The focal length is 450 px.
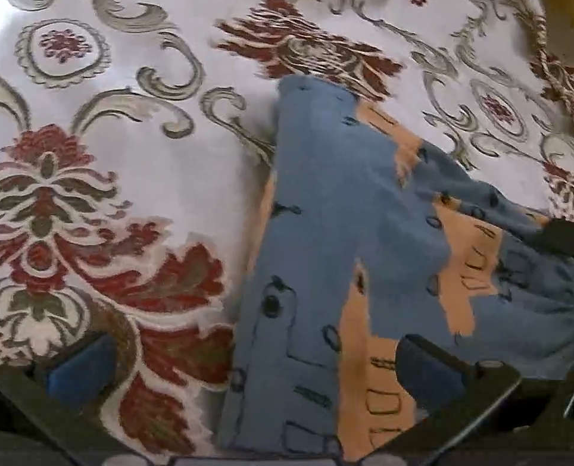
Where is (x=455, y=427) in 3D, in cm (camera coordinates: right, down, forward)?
(3.1, 3.5, 7.0)

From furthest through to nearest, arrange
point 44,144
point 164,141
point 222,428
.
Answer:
point 164,141 > point 44,144 > point 222,428

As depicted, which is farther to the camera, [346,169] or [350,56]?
[350,56]

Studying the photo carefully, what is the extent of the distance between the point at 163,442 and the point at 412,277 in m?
0.124

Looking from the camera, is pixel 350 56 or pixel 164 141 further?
pixel 350 56

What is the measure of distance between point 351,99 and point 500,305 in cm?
13.4

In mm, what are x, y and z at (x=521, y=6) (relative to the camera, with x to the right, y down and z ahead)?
(333, -312, 492)

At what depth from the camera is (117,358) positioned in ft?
0.466

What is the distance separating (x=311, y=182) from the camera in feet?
0.599

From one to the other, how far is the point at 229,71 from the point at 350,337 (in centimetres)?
21.3

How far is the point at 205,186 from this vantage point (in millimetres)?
216

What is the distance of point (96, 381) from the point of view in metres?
0.115

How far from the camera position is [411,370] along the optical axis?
12.5cm

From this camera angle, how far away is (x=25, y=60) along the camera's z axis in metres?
0.215

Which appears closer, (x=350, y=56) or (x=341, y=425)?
(x=341, y=425)

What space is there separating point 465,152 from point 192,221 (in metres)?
0.228

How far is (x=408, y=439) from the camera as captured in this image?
68 millimetres

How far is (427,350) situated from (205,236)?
11.1cm

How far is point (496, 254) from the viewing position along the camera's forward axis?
0.217 metres

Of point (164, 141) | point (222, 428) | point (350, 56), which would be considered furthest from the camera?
point (350, 56)

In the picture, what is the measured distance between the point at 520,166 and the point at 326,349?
0.271 meters

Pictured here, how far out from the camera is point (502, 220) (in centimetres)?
22.8

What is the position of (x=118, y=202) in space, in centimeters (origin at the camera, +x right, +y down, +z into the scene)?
(-7.7, -1.4, 19.0)
